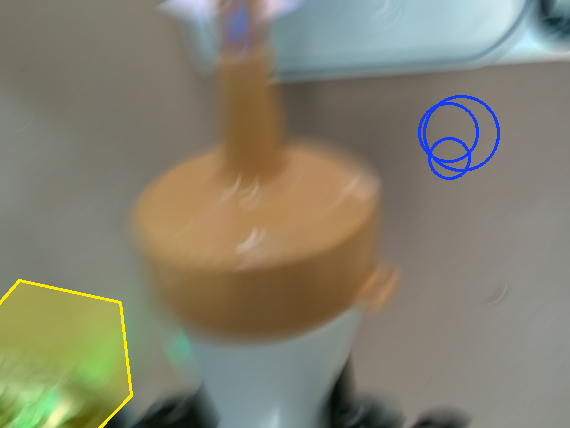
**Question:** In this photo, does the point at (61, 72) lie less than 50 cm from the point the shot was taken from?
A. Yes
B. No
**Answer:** A

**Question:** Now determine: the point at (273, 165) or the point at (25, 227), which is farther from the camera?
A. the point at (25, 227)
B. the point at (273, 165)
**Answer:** A

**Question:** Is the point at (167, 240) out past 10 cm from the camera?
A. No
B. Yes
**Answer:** A

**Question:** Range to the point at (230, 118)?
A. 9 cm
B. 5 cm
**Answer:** A

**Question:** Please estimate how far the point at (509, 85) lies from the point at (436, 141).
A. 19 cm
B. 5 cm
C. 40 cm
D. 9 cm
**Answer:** B

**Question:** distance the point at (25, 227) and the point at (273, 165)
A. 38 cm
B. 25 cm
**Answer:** A

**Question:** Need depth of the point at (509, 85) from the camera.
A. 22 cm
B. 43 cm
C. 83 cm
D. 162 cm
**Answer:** A

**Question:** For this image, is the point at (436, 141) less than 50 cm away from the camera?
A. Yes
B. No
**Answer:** A

